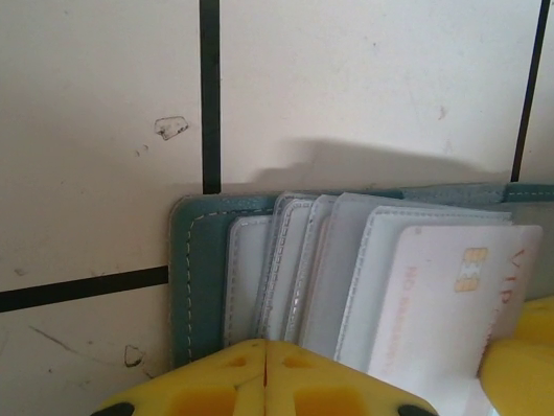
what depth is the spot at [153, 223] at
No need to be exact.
Approx. 8 centimeters

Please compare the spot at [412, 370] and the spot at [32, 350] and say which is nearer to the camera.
The spot at [32, 350]

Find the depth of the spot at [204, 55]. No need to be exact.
Approx. 8 centimeters

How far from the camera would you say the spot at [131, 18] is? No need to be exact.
Approx. 7 centimeters

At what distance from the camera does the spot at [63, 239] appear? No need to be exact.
Approx. 7 centimeters

